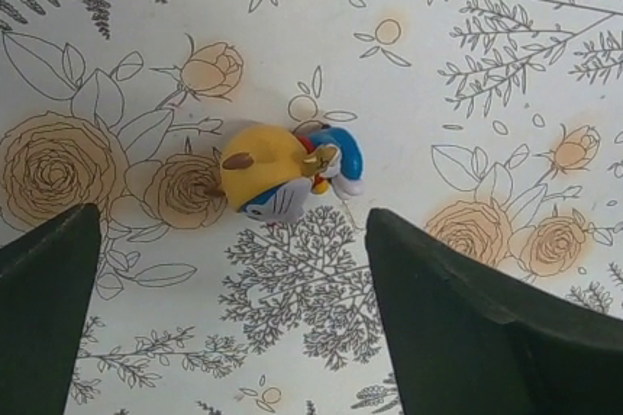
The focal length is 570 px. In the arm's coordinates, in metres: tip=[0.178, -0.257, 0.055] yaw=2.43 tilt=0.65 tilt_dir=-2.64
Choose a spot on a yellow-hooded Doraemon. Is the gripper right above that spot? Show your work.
Yellow-hooded Doraemon: at (274, 166)
Spot straight below the gripper: (203, 179)
Error right in the picture ≈ 0.015 m
Error up in the picture ≈ 0.012 m
Picture right, in the arm's axes = (cos(yaw), sin(yaw)) = (cos(2.43), sin(2.43)) = (-0.757, 0.653)
Picture up, in the arm's axes = (-sin(yaw), cos(yaw)) = (-0.653, -0.757)
Move = error right × picture right + error up × picture up = 0.015 × (-0.757, 0.653) + 0.012 × (-0.653, -0.757) = (-0.019, 0.001) m
Target = tip + move = (0.178, -0.257) + (-0.019, 0.001) = (0.159, -0.256) m
Length of the move = √((-0.019)² + 0.001²) = 0.019 m
Lined up (within 0.02 m)? 0.019 < 0.02, so yes
